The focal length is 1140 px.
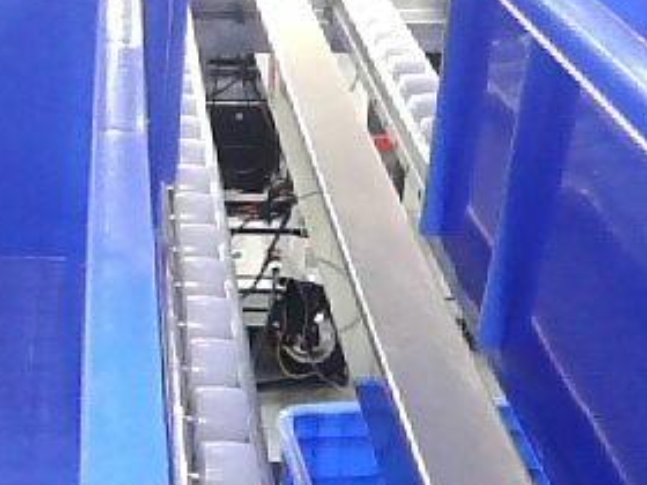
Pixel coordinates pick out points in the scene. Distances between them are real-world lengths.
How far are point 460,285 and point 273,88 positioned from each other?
26.3cm

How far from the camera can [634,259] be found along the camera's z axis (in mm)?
393

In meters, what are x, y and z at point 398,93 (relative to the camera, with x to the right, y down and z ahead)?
(0.052, -0.106, 0.843)

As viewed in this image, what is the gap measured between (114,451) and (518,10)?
0.279 meters

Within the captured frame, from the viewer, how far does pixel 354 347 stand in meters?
0.502

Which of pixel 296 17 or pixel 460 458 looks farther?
pixel 296 17

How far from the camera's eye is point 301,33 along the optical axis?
2.707ft

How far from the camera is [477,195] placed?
0.550m

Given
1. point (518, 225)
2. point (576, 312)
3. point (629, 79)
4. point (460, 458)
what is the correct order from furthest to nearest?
point (518, 225) → point (576, 312) → point (460, 458) → point (629, 79)

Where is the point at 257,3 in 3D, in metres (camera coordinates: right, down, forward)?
(-0.051, -0.183, 0.886)

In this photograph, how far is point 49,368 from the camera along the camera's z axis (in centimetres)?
47.6

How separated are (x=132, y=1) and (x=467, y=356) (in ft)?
0.625

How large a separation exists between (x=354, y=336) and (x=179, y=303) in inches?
4.15

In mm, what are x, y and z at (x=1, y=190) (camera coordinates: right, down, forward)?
(-152, -25, 528)

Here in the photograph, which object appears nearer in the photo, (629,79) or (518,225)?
(629,79)

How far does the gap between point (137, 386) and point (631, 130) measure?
183mm

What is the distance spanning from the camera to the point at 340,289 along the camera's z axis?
538 mm

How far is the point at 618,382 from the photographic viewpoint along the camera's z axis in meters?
0.409

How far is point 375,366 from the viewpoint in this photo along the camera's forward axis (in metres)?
0.469

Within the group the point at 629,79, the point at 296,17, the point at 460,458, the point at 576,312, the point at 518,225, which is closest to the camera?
the point at 629,79

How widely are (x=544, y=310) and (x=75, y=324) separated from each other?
20.1 cm

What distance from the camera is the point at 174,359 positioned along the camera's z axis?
1.711 feet
